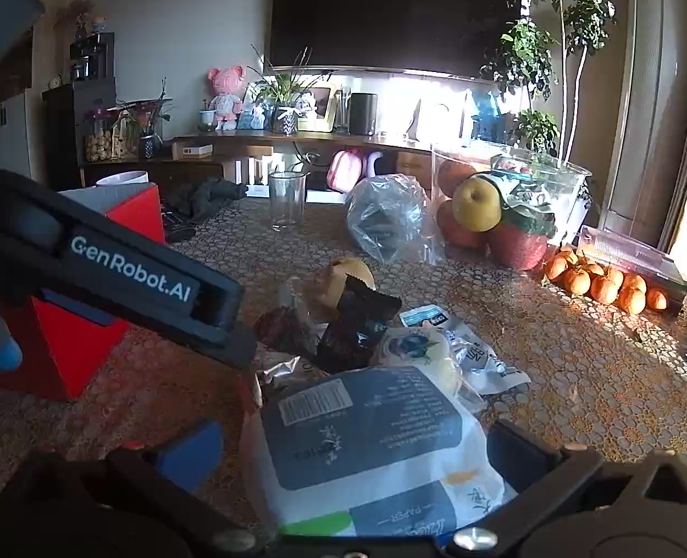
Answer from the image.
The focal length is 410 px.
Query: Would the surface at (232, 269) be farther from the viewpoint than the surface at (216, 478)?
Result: yes
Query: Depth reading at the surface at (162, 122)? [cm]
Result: 217.5
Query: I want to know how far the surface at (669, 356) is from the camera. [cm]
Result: 33.3
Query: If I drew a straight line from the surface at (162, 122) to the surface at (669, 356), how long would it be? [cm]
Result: 255.8
